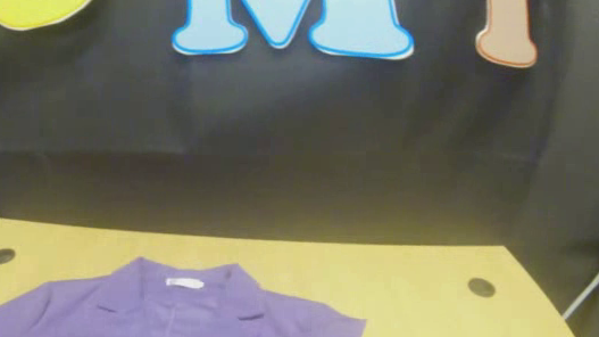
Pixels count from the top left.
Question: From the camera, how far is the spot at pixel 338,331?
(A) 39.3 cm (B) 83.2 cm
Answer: A

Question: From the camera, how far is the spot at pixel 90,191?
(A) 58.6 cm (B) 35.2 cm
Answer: A

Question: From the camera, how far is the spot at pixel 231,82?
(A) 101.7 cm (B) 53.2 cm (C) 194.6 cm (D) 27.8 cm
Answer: B

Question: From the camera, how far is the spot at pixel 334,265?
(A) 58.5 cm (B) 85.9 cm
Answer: A

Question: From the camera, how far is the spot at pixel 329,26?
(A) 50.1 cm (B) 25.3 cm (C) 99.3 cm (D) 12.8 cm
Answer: A

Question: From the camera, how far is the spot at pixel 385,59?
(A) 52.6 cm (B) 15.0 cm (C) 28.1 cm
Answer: A

